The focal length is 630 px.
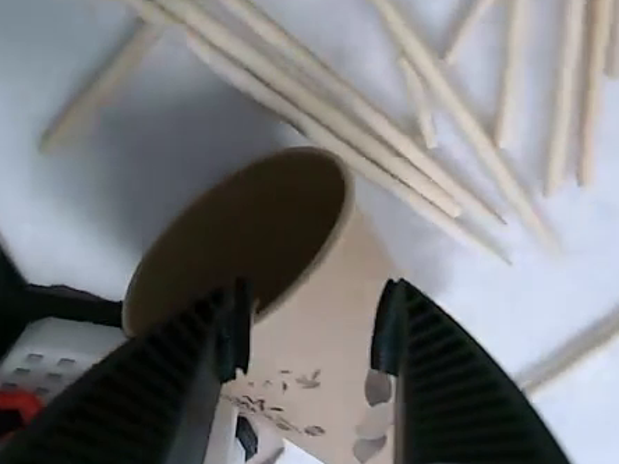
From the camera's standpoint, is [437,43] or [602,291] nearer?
[437,43]

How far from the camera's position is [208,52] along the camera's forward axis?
7.07 inches

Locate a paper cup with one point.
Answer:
(236, 226)

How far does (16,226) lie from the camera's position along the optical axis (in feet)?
0.679

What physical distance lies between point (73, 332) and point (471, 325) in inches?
5.56

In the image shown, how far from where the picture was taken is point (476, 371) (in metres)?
0.104

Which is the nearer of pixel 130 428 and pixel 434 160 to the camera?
pixel 130 428

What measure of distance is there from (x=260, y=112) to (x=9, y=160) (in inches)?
3.20

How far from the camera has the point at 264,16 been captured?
175 millimetres

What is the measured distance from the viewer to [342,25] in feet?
0.579

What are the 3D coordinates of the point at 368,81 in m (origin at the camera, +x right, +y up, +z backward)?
(0.017, 0.044, -0.184)

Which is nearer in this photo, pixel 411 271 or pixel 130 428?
pixel 130 428

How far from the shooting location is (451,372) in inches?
4.06

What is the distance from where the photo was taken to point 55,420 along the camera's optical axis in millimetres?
91

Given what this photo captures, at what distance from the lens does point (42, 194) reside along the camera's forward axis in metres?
0.201

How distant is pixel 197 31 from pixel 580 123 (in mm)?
117

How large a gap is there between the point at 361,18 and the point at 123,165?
8.5cm

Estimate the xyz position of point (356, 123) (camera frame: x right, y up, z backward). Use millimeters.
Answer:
(14, 33, -190)
